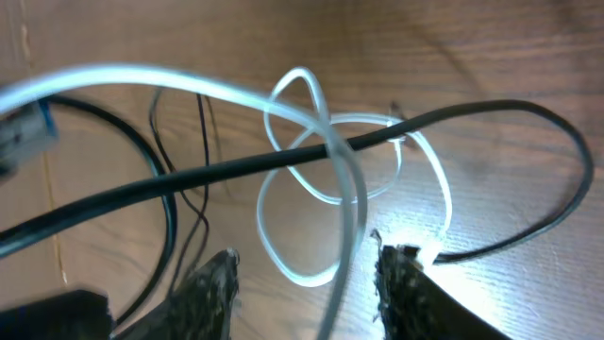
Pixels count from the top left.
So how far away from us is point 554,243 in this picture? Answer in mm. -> 214 millimetres.
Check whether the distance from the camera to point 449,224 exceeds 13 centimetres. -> Yes.
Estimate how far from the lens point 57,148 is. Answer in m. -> 0.671 metres.
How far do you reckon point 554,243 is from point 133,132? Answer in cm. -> 53.6 centimetres.
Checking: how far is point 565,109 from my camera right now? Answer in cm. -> 20.0 centimetres.
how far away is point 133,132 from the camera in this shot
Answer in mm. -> 490 millimetres.
